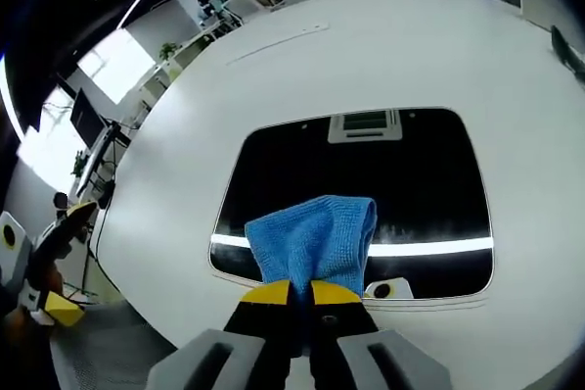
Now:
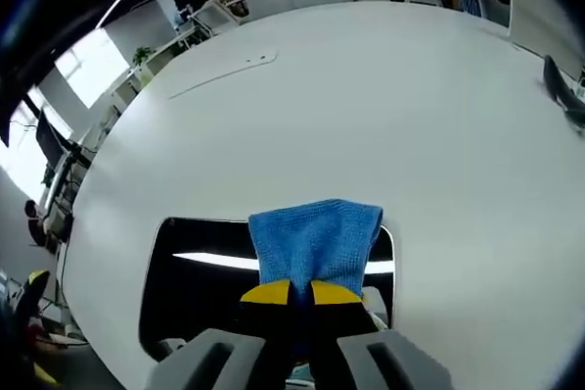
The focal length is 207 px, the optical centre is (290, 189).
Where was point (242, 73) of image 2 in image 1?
[300, 38]
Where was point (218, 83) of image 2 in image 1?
[278, 46]
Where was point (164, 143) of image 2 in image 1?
[234, 89]
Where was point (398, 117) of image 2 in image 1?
[439, 58]
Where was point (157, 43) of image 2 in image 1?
[183, 39]
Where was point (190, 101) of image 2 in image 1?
[252, 60]
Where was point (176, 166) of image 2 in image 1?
[255, 99]
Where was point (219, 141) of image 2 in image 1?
[298, 77]
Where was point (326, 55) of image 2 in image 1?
[372, 23]
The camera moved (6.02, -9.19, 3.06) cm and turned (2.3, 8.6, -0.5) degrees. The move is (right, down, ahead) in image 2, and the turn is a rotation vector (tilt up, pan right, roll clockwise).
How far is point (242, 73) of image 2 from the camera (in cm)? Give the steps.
Match in image 1: (300, 38)
Lens distortion: too large to triangulate
Depth by eye ≈ 33.3 cm
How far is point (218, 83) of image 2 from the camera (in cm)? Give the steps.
Match in image 1: (278, 46)
Lens distortion: too large to triangulate
Depth by eye ≈ 34.3 cm
